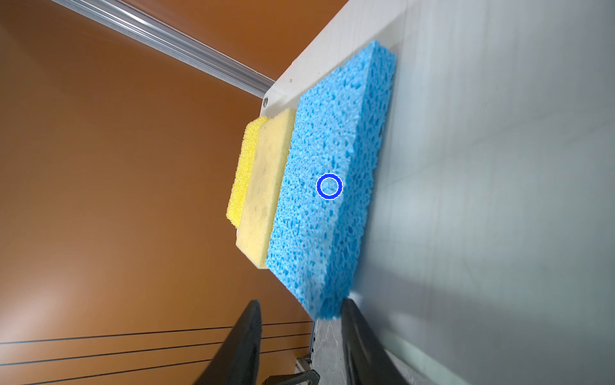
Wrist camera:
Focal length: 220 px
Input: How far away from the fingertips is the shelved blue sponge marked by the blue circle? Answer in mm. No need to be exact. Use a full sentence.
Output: From the end effector fingertips to the shelved blue sponge marked by the blue circle it is 55 mm.
